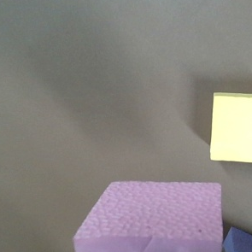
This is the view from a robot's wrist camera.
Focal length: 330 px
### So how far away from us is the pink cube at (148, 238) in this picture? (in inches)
4.9

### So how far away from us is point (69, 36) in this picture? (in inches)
14.8

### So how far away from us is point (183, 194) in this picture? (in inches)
6.2

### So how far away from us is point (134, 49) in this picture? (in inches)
14.1

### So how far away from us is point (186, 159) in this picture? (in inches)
14.1

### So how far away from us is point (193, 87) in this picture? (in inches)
13.6

